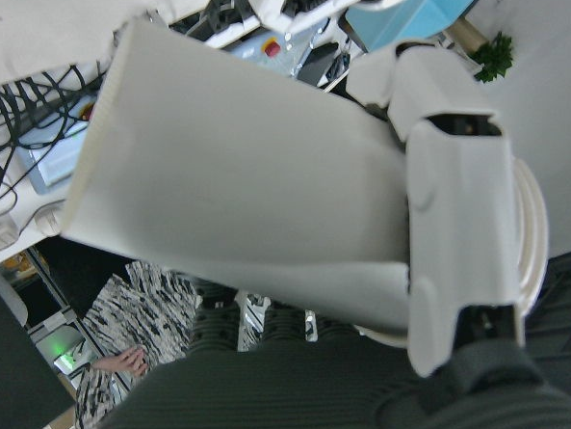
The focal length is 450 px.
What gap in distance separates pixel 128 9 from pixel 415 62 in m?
0.555

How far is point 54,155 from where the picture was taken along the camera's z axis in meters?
0.757

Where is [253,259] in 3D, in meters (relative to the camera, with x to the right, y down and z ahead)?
(-0.007, 0.010, 0.101)

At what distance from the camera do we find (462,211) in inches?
2.98

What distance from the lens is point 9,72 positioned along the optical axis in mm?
522

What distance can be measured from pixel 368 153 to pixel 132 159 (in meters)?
0.052

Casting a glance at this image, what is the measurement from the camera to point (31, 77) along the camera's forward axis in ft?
1.840

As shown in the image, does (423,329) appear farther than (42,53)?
No

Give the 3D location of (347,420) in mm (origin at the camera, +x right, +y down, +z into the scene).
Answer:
(10, 34, 74)

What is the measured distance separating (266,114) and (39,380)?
615mm

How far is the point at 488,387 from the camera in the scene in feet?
0.213

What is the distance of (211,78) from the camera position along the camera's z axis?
96 millimetres

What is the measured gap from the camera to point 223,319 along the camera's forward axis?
0.153 metres

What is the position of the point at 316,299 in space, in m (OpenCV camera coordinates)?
(0.008, 0.021, 0.113)

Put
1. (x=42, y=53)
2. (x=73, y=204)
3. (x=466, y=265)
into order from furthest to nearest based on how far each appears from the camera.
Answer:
(x=42, y=53)
(x=73, y=204)
(x=466, y=265)

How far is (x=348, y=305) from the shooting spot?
11.4 centimetres

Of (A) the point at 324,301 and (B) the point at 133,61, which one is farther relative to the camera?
(A) the point at 324,301

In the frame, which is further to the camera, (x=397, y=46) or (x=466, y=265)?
(x=397, y=46)

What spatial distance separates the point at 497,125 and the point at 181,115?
0.202 feet

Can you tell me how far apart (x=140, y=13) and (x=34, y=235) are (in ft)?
2.286

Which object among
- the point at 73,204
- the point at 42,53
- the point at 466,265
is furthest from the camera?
the point at 42,53

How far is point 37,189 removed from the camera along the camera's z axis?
83.0cm
